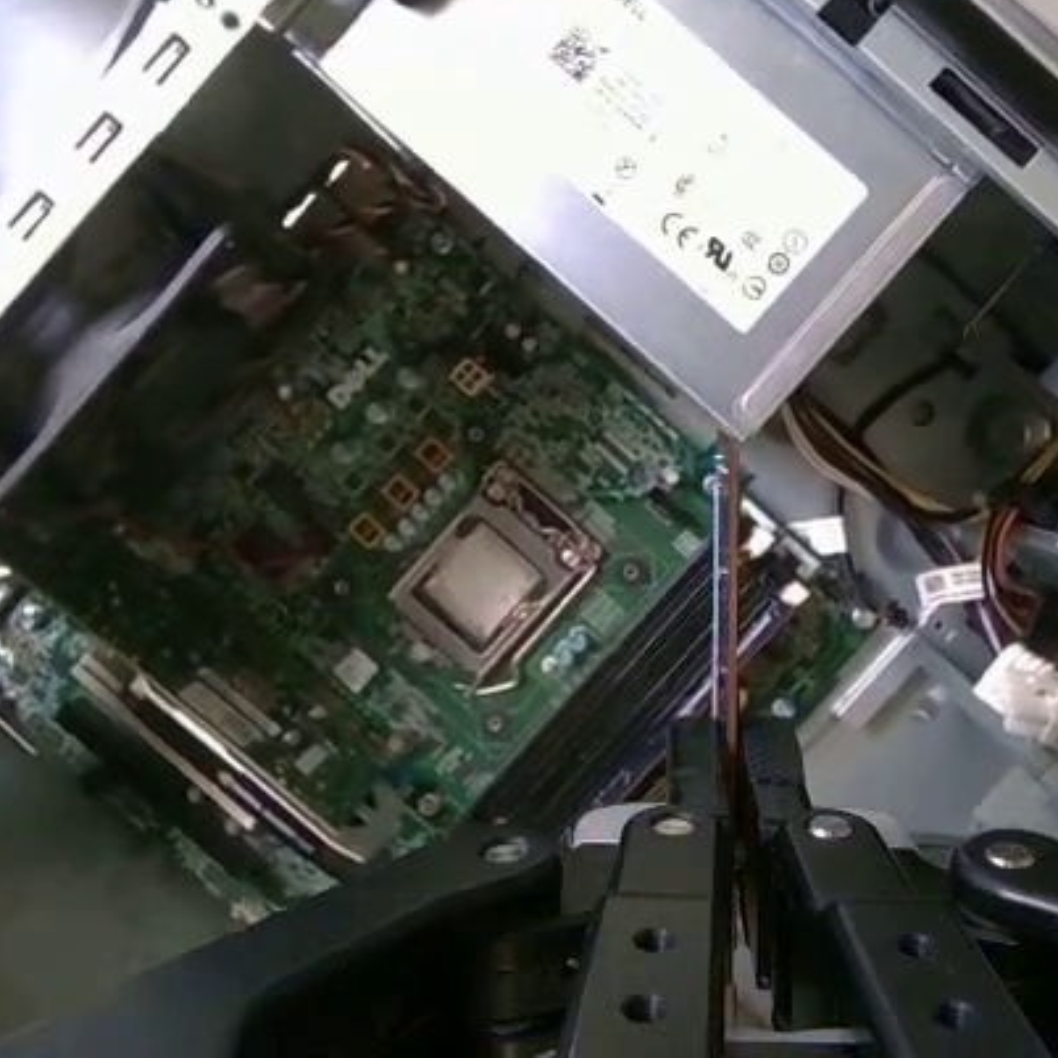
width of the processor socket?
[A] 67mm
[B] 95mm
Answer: A
